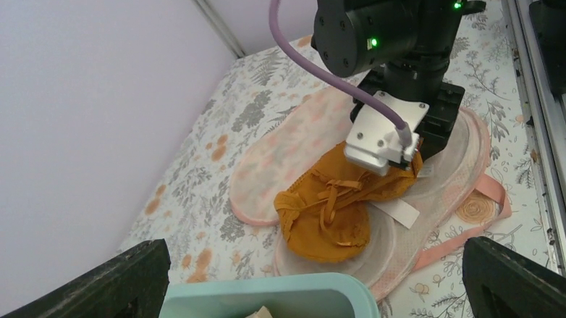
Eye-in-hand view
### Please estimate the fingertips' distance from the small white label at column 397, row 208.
12.2 in.

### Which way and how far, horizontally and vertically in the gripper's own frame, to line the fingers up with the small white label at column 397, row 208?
4.1 in right; 6.4 in down.

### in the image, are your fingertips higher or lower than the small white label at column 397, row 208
Lower.

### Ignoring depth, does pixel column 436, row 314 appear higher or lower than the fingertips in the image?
Lower.

